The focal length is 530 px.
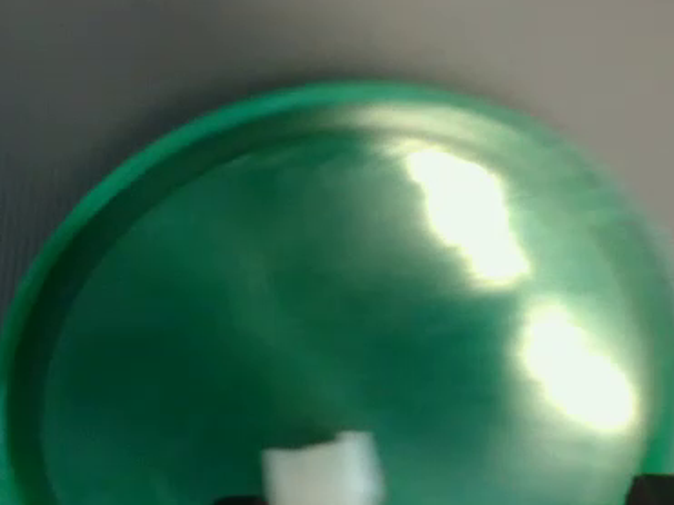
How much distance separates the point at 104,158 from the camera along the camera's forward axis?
11.4 centimetres

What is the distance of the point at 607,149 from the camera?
0.117 m

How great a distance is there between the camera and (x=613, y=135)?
118 millimetres

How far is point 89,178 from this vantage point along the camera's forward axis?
112 mm

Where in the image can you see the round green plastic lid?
(338,376)
